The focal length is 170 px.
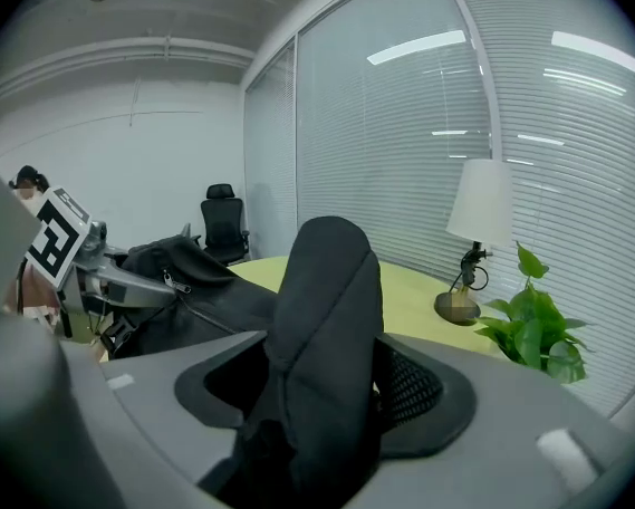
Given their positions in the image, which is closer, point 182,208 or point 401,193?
point 401,193

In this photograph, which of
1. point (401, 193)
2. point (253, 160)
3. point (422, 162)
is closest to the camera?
point (422, 162)

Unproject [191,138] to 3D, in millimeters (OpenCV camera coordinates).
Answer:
(-1510, -1354, 1477)

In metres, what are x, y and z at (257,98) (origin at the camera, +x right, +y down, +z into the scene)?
(-0.636, -1.610, 1.303)

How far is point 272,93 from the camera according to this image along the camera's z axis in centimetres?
109.4

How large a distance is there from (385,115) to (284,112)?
882 millimetres

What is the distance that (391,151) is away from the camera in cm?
61.4

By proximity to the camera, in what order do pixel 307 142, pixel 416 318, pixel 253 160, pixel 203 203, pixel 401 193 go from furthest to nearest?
pixel 203 203
pixel 253 160
pixel 307 142
pixel 401 193
pixel 416 318

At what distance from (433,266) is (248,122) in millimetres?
2212

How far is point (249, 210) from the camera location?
192.6 cm

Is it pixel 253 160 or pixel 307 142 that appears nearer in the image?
pixel 307 142

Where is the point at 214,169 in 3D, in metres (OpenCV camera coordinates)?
(-1.273, -1.041, 1.753)

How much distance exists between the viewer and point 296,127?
3.257 ft

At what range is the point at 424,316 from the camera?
39.3cm

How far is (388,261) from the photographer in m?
0.756

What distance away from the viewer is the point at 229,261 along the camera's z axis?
1.605m

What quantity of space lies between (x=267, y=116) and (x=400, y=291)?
5.606ft

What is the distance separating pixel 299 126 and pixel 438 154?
903mm

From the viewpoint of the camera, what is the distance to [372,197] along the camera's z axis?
2.437 feet

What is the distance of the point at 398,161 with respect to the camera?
0.603 meters

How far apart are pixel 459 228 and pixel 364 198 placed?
526 millimetres

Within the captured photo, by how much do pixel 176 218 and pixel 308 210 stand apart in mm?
1722

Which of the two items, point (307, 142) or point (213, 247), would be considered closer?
point (307, 142)
